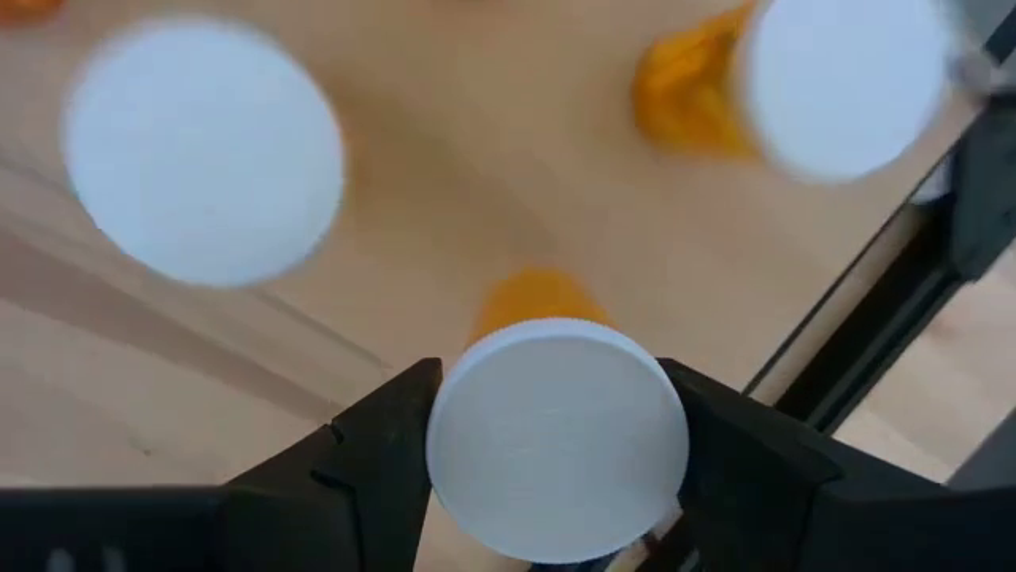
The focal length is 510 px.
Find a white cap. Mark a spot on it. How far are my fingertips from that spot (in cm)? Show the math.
Where the fingertips would meet: pixel (554, 377), depth: about 10.9 cm
White cap: pixel (202, 143), depth: about 8.9 cm
Ahead = object depth - fingertip depth = 8.9 - 10.9 = -2.0 cm
Right of the fingertips: about -6.3 cm
Down from the fingertips: about -4.4 cm
Straight-line distance = sqrt(ahead^2 + right^2 + down^2) = sqrt((-2.0)^2 + (-6.3)^2 + (-4.4)^2) = 7.9 cm
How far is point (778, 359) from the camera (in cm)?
24.3
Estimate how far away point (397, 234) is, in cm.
16.4
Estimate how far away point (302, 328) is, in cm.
21.3
